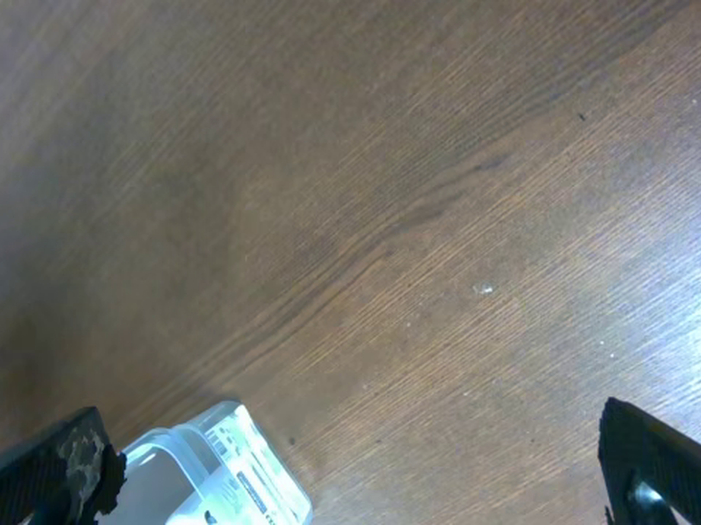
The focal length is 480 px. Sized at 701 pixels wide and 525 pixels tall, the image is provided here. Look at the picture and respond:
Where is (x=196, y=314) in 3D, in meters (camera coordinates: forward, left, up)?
(0.372, 0.123, -0.041)

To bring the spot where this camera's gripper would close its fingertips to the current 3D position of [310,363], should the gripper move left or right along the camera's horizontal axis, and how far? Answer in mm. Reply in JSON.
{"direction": "left", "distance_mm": 27}

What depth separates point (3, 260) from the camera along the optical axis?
41.6 centimetres

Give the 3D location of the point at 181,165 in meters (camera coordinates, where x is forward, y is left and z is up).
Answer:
(0.367, 0.133, 0.076)

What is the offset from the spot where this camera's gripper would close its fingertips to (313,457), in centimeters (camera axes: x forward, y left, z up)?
(26.2, 2.5, -11.3)

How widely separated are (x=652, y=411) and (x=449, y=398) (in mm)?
125

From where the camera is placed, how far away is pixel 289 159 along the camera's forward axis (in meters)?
0.346

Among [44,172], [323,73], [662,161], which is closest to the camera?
[662,161]

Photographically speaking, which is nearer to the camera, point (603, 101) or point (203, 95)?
point (603, 101)

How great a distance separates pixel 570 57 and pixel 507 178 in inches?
3.26

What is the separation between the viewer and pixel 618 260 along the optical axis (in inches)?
11.82

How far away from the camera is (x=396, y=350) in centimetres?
33.6

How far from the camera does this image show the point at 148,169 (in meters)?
0.375

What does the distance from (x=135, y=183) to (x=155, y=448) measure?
210mm

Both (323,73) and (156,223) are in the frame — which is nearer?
(323,73)

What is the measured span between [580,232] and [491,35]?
139 mm

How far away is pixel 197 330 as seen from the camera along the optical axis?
14.67 inches

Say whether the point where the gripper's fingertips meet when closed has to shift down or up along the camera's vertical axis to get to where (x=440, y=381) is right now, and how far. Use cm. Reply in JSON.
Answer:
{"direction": "down", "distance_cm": 4.8}

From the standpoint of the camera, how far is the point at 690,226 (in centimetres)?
29.0

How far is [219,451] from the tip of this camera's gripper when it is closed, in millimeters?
246

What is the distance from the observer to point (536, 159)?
307 mm

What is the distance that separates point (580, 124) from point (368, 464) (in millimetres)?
272

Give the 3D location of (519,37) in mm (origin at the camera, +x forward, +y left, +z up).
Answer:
(305, -108, 144)

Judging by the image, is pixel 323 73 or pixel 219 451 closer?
pixel 219 451

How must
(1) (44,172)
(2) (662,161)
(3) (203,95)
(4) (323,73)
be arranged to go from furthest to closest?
(1) (44,172)
(3) (203,95)
(4) (323,73)
(2) (662,161)

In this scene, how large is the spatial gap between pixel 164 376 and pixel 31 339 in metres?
0.140

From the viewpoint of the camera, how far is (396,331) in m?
0.336
